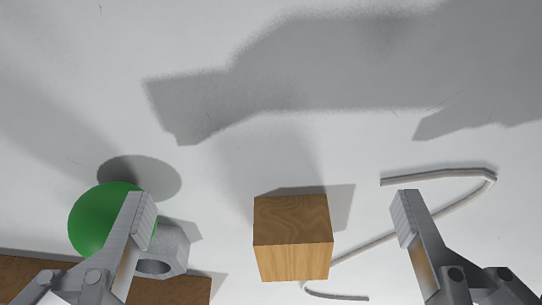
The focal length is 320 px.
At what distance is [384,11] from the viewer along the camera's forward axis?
10.1cm

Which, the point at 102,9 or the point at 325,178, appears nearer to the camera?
the point at 102,9

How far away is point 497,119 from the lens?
13.7cm

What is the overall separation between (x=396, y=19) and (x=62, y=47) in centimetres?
11.4

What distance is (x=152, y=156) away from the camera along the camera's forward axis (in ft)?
0.50

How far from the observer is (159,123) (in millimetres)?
136

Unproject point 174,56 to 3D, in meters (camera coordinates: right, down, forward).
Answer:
(-0.034, -0.034, 0.112)

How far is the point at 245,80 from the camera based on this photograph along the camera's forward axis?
0.12 meters

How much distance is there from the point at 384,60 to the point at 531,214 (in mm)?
164

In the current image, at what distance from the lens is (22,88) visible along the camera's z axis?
0.12 metres

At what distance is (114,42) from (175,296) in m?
0.21

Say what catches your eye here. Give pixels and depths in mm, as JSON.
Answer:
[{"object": "block", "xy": [292, 237], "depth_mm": 160}, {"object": "nut", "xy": [166, 250], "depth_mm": 189}, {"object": "ball", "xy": [97, 216], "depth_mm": 138}]

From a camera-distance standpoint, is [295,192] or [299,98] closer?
[299,98]

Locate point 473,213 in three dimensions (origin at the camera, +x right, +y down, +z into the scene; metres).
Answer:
(0.126, 0.038, 0.196)

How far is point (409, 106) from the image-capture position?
13.1 cm

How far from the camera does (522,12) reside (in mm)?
102

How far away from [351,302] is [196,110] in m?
0.28

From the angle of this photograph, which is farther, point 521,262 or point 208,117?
point 521,262
